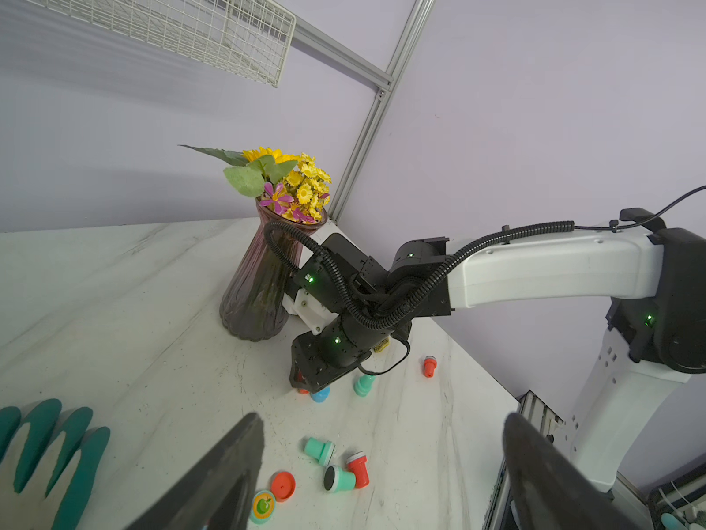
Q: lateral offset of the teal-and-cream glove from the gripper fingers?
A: 294mm left.
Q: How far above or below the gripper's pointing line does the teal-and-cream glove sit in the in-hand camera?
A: 173mm down.
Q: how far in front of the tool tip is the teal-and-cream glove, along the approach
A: 87mm.
